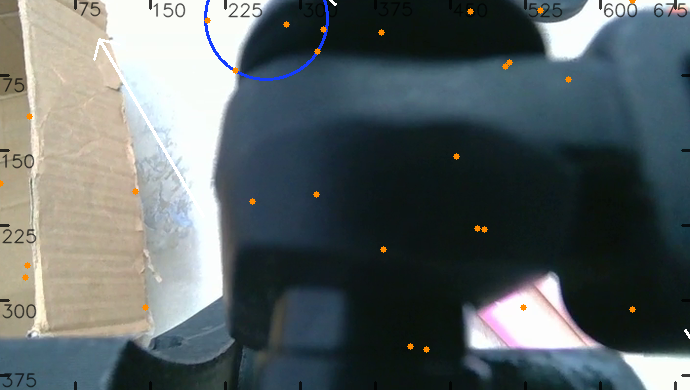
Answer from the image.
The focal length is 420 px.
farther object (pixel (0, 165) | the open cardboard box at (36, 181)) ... Pixel (0, 165).
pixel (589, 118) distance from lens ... 0.04 metres.
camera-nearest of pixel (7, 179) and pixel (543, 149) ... Pixel (543, 149).
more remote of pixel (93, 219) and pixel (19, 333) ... Pixel (19, 333).
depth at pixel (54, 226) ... 0.20 metres.
